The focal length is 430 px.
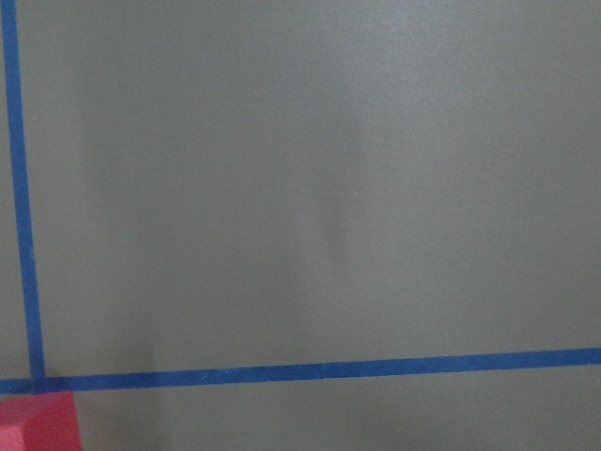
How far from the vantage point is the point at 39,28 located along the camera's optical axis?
0.924ft

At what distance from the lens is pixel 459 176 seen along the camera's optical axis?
266mm

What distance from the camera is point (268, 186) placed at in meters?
0.273

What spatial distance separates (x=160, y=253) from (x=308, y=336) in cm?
10.8

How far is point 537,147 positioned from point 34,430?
1.103 ft

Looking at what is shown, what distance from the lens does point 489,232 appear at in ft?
0.869

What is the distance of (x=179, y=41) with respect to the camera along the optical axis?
10.87 inches

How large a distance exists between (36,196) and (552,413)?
1.159 feet

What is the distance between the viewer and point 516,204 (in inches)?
10.38

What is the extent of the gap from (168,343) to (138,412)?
49 millimetres

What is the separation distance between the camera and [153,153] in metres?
0.277

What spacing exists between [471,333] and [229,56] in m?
0.229

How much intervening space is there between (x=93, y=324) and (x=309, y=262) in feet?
0.478

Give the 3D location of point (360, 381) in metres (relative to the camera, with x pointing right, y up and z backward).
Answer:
(0.037, -0.098, -0.270)

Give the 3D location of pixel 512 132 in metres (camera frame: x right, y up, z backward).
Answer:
(0.129, 0.056, -0.264)

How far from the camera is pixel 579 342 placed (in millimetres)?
262

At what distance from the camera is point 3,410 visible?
262mm

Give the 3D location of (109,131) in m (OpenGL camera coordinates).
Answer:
(-0.123, 0.060, -0.279)
